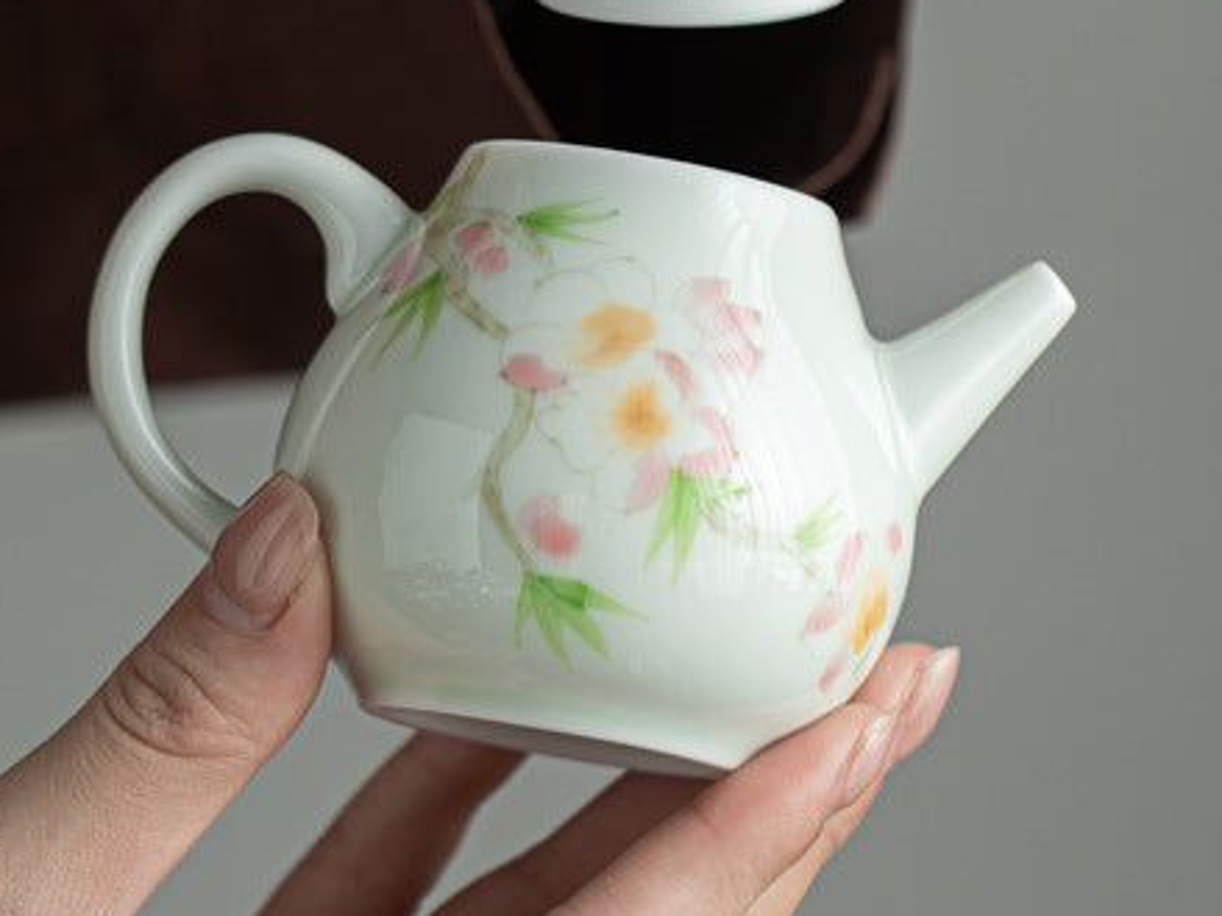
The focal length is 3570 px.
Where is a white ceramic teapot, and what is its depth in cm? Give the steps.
Location: (585, 435)
Endpoints: (93, 318), (911, 519)
Size in pixels = sqrt((911 - 93)^2 + (519 - 318)^2) = 842 px
Real size ≈ 9.3 cm
Depth = focal length * real size / size in pixels = 3570 * 9.3 / 842 = 39.4 cm
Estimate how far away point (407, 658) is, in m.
0.396
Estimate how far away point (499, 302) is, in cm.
39.4
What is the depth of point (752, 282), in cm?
39.9
